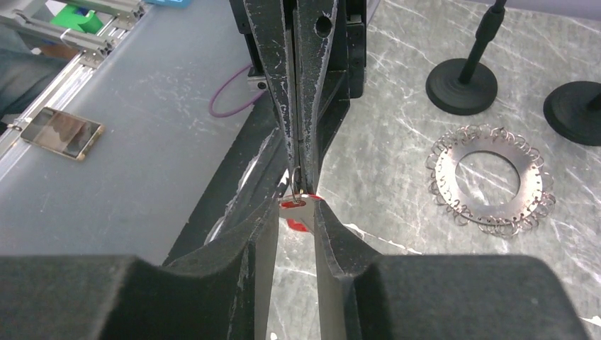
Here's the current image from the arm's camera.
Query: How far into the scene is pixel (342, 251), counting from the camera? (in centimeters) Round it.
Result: 8 cm
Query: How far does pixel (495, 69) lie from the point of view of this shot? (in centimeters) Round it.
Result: 52 cm
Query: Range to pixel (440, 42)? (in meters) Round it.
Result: 0.56 m
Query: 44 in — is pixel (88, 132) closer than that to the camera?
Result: yes
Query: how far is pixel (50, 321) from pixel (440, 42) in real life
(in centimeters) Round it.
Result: 65 cm
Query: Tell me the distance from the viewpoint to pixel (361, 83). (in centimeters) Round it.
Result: 20 cm
